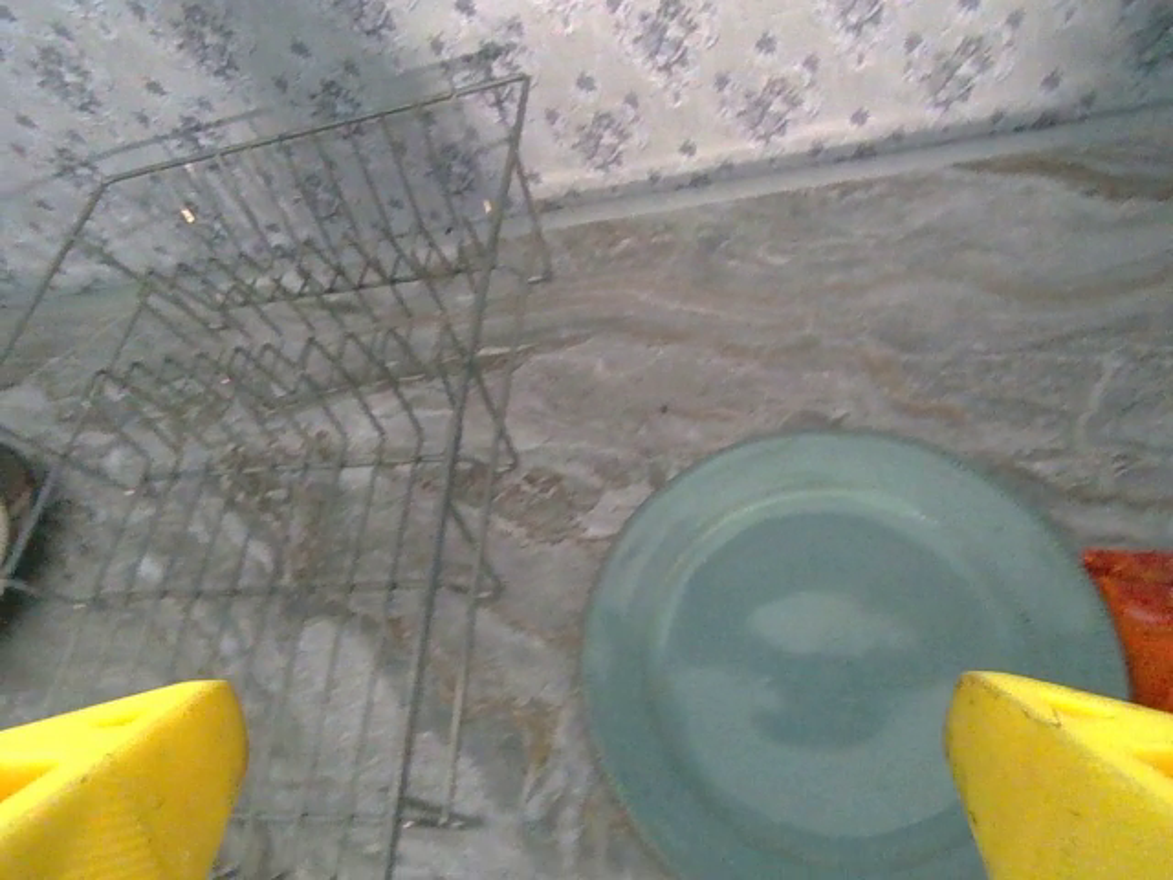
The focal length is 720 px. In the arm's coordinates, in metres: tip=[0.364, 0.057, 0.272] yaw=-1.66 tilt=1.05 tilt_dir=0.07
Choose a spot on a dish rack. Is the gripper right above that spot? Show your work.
Dish rack: at (286, 448)
Spot straight below the gripper: (759, 846)
Gap right in the image ≈ -0.281 m
Gap up in the image ≈ 0.246 m
Image right, in the arm's axes = (cos(yaw), sin(yaw)) = (cos(-1.66), sin(-1.66)) = (-0.089, -0.996)
Image up, in the arm's axes = (-sin(yaw), cos(yaw)) = (0.996, -0.089)
Move = gap right × image right + gap up × image up = -0.281 × (-0.089, -0.996) + 0.246 × (0.996, -0.089) = (0.270, 0.258) m
New position = tip + move = (0.364, 0.057) + (0.270, 0.258) = (0.634, 0.315) m
Length of the move = √(0.270² + 0.258²) = 0.373 m
Lined up (within 0.02 m)? 0.373 ≥ 0.02, so no
